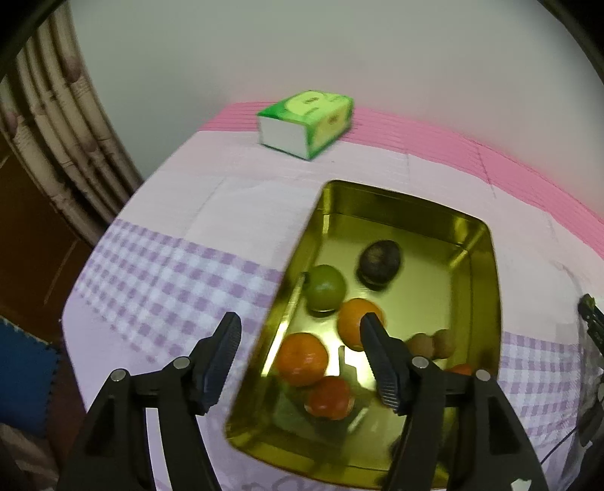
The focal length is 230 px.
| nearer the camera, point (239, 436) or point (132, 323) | point (239, 436) |
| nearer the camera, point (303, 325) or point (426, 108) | point (303, 325) |
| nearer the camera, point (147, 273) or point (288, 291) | point (288, 291) |
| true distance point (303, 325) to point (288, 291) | 3.5 centimetres |
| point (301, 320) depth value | 19.6 centimetres |
